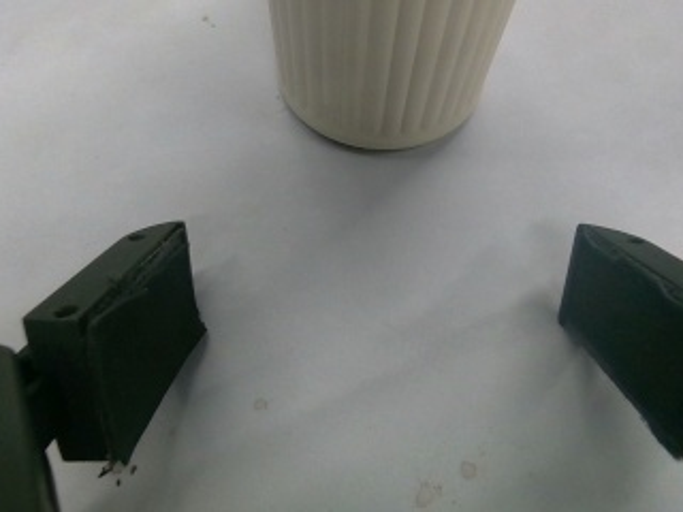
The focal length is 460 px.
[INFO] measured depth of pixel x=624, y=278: 7 cm
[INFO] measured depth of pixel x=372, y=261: 11 cm
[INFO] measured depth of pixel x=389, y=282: 11 cm
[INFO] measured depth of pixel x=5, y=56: 13 cm
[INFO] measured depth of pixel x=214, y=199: 12 cm
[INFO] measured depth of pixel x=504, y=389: 10 cm
